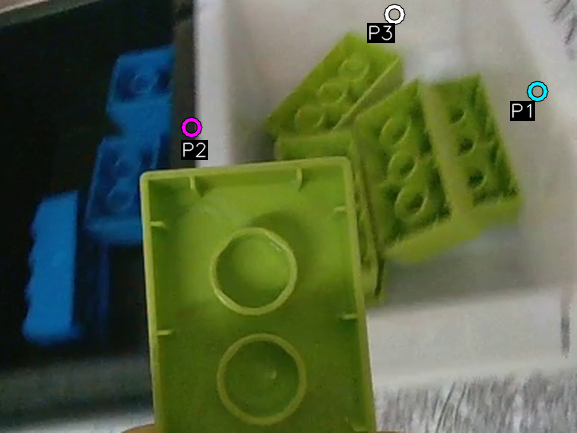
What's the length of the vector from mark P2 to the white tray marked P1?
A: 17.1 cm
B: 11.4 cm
B
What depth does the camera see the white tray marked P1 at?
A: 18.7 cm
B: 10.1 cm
A
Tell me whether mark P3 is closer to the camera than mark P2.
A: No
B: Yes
A
